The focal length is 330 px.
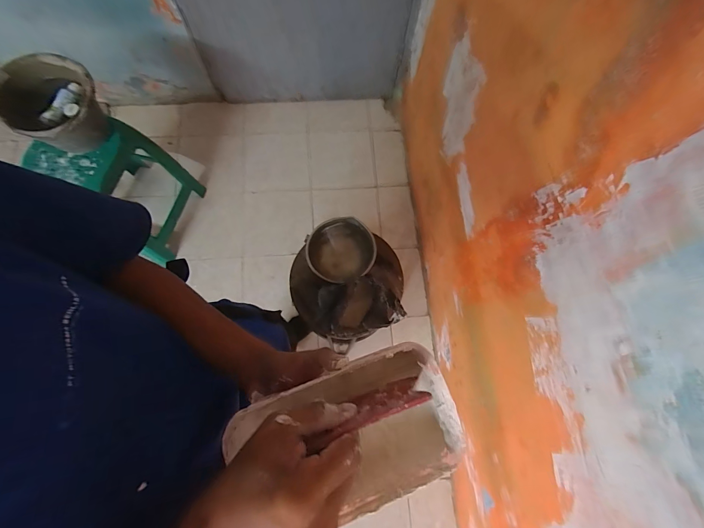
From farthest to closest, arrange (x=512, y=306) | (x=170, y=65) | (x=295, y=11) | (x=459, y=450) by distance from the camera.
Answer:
(x=170, y=65), (x=295, y=11), (x=512, y=306), (x=459, y=450)

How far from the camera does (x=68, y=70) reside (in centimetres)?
86.1

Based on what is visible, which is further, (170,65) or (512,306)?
(170,65)

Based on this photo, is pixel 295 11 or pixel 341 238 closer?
pixel 341 238

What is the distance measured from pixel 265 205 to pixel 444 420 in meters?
1.25

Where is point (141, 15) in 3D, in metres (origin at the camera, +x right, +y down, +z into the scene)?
(-0.728, -0.859, 1.142)

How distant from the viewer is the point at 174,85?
138.7cm

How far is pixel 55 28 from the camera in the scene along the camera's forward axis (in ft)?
3.83

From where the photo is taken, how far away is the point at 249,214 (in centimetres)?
140.5

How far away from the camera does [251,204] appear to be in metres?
1.41

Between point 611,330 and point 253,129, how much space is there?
1.49 metres

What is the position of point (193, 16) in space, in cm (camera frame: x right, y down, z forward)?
(-55.3, -86.1, 115.1)

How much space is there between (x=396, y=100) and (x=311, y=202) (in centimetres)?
57.2

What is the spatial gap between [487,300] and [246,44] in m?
1.27

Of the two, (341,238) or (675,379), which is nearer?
(675,379)

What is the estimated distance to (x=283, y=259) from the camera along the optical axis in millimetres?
1354

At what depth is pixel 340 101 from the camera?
1.50 meters

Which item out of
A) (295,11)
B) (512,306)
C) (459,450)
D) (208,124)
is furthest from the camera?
(208,124)

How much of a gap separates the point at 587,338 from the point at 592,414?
119 mm

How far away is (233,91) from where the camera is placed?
1.45 m

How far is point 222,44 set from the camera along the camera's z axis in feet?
4.11

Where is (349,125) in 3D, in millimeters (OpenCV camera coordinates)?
(-13, -624, 1483)

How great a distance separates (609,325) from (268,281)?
1.12 metres
